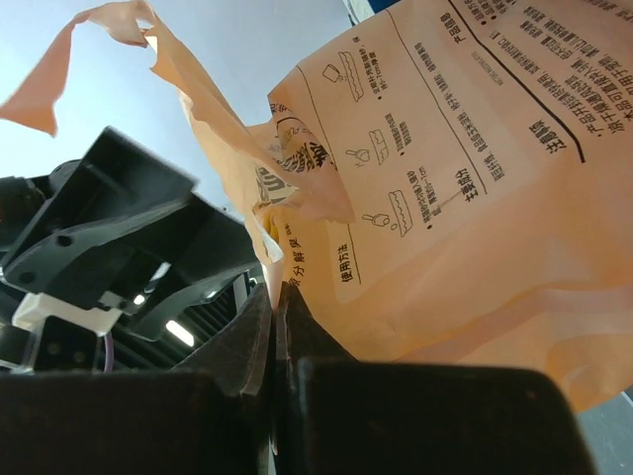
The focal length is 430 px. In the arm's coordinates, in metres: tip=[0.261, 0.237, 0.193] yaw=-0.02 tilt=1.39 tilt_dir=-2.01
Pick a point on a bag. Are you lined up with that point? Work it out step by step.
Bag: pixel (461, 188)
Where the gripper would land if lowered vertically: (566, 160)
Gap right in the image ~ 0.001 m
Gap up in the image ~ -0.013 m
Image right, in the arm's axes = (cos(yaw), sin(yaw)) = (cos(-0.02), sin(-0.02)) = (1.000, -0.020)
Image up, in the arm's axes = (-sin(yaw), cos(yaw)) = (0.020, 1.000)
Move = gap right * image right + gap up * image up = 0.001 * (1.000, -0.020) + (-0.013) * (0.020, 1.000) = (0.001, -0.013) m
New position = tip + move = (0.261, 0.237) + (0.001, -0.013) = (0.262, 0.224) m
Distance to move = sqrt(0.001**2 + (-0.013)**2) = 0.013 m
Lined up (within 0.02 m)? 0.013 < 0.02, so yes
